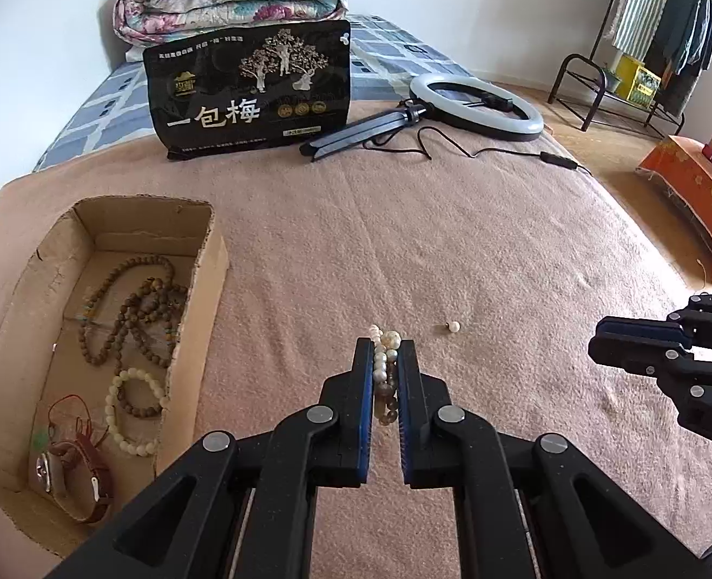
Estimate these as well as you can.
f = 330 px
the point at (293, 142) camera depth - 15.0 in
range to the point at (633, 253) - 12.8 in
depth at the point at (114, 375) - 7.7 in
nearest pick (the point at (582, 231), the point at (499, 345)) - the point at (499, 345)
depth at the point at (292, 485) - 2.3 in
